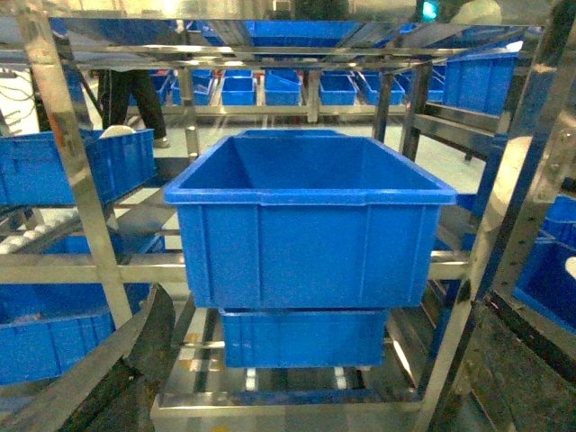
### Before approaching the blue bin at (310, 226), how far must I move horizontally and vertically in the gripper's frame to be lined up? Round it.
right: 1 centimetre, then down: 17 centimetres

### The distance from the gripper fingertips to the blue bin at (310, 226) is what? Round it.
36 centimetres

